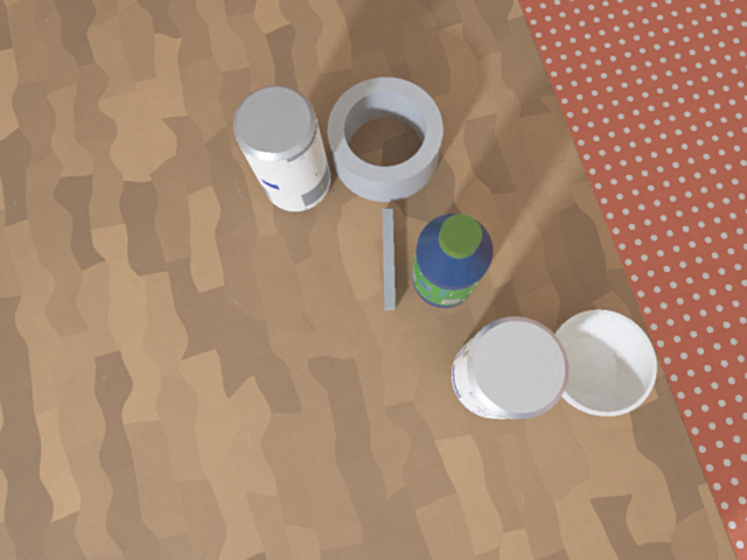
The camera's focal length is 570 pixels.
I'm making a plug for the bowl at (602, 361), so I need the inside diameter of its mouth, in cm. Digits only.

8.2

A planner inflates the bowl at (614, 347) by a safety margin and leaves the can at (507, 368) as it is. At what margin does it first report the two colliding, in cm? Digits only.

0.4

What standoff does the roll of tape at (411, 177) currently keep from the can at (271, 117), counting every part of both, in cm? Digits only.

0.6

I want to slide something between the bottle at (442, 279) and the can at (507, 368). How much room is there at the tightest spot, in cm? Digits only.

3.4

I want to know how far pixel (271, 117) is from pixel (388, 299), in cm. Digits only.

18.9

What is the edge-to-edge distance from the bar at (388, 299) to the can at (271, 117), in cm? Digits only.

5.8

